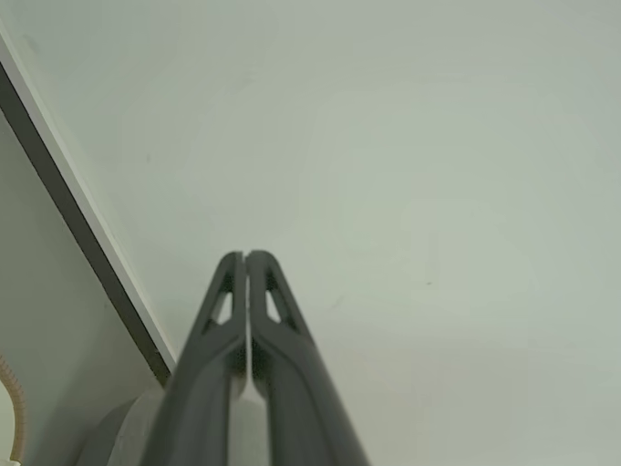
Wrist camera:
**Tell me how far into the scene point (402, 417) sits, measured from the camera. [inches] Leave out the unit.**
40.1

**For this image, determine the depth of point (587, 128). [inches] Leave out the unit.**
26.2

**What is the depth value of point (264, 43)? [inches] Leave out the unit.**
23.0

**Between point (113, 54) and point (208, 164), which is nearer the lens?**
point (113, 54)

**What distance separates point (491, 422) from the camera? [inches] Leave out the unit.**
40.2

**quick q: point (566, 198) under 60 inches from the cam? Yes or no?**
Yes

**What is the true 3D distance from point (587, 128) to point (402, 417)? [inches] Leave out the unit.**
26.6

